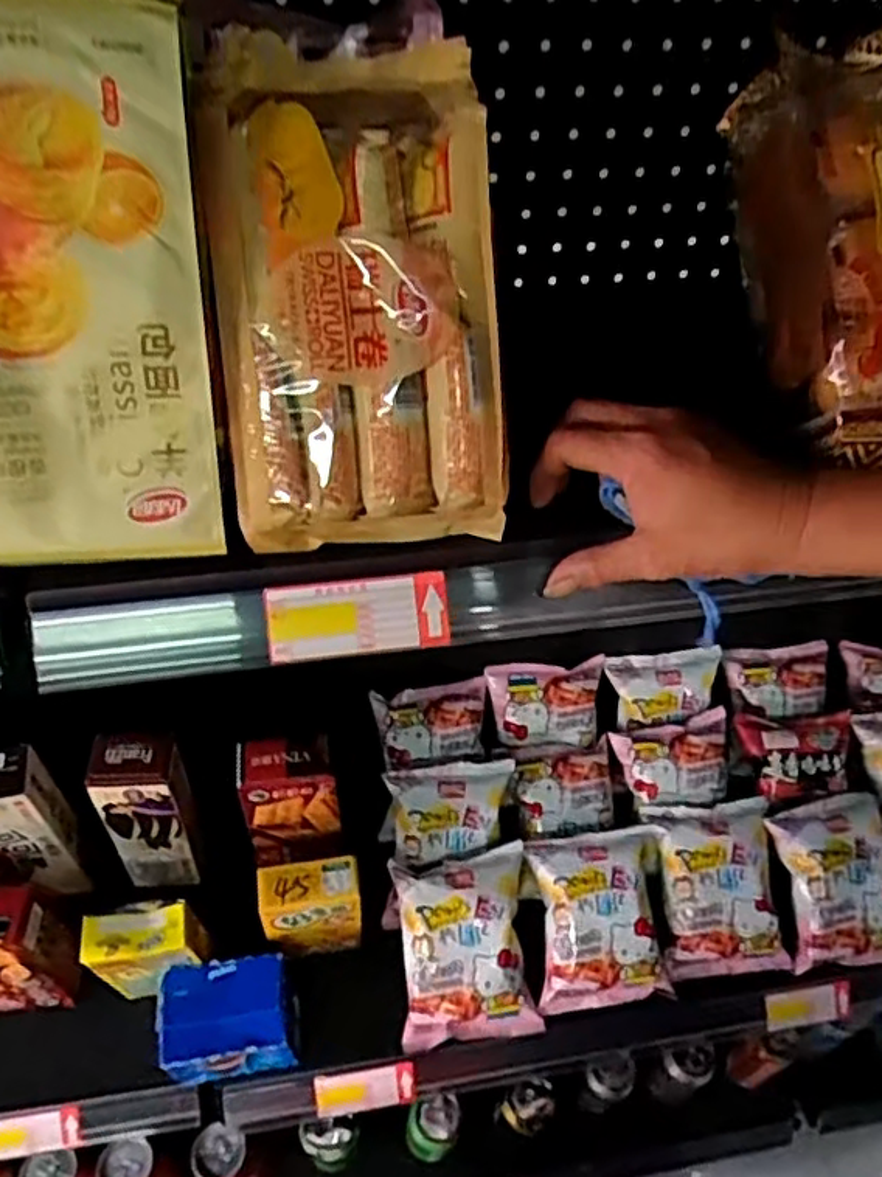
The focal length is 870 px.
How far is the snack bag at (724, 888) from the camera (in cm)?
92.2
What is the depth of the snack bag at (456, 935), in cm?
87.2
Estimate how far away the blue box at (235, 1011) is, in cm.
81.0
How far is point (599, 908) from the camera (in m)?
0.870
